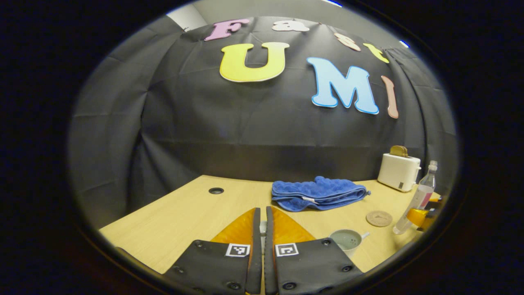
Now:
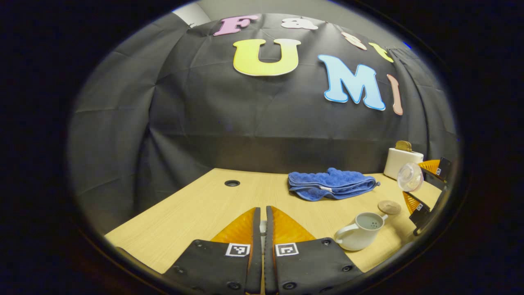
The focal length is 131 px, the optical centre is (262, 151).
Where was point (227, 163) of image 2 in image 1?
[214, 170]
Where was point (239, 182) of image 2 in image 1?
[223, 190]
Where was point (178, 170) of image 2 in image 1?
[168, 176]
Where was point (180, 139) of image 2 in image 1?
[169, 146]
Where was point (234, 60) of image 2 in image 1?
[221, 66]
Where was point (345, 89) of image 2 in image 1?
[334, 93]
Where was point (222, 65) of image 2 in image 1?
[210, 72]
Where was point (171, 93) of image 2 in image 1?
[161, 100]
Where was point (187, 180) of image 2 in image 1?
[175, 186]
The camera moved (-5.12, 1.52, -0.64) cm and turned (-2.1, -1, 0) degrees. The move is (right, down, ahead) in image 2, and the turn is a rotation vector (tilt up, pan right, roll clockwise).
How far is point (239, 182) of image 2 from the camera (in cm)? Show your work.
In image 1: (223, 190)
Lens distortion: too large to triangulate
Depth ~ 46.6 cm
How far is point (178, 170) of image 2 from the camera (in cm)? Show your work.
In image 1: (168, 176)
Lens distortion: too large to triangulate
Depth ~ 56.3 cm
